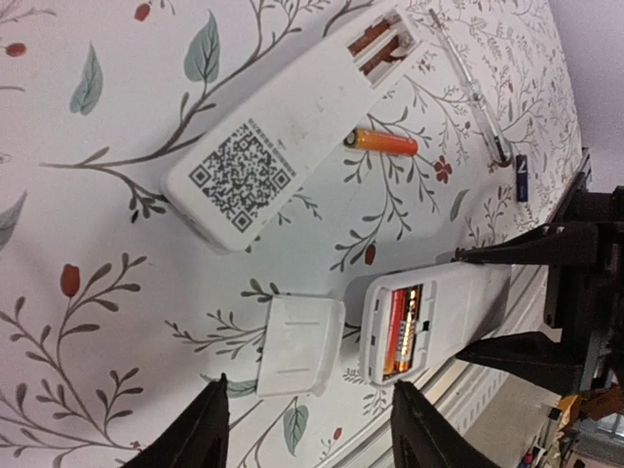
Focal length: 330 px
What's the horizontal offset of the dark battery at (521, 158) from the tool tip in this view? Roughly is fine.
19 centimeters to the right
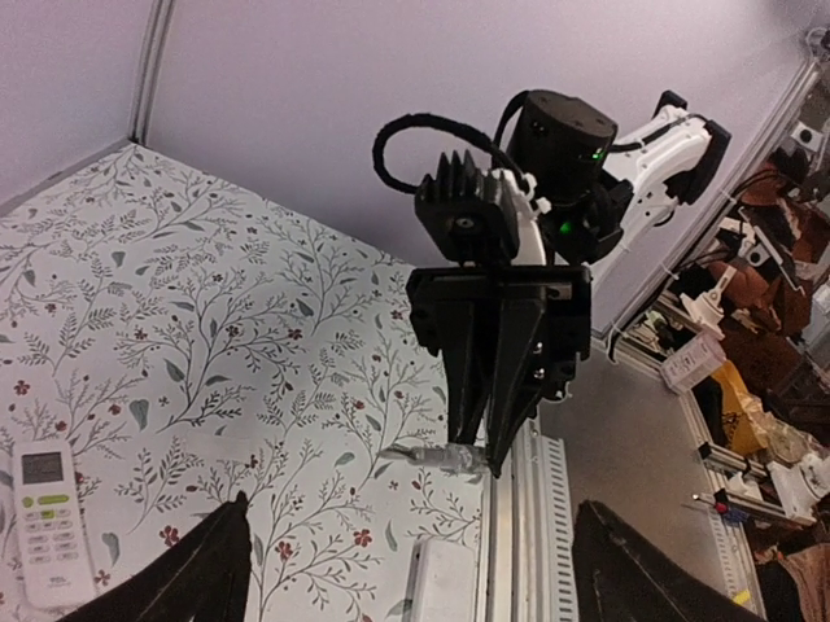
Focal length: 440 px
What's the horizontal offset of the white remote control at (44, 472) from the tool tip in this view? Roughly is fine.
29 centimeters to the left
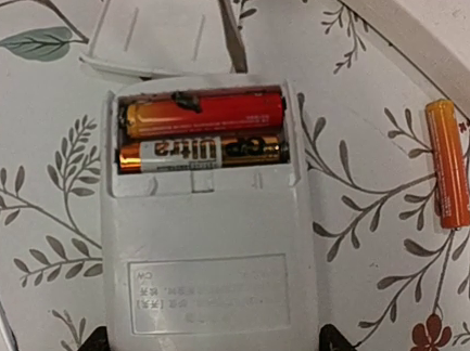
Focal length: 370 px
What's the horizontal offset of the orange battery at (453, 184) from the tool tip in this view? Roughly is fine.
8 centimeters to the right
